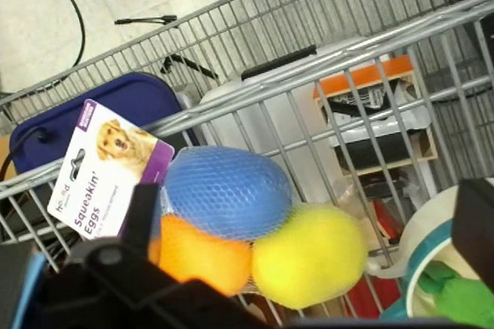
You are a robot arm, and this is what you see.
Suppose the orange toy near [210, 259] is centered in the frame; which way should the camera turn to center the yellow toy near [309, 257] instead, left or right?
right

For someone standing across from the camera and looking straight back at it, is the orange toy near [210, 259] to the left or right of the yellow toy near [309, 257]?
right

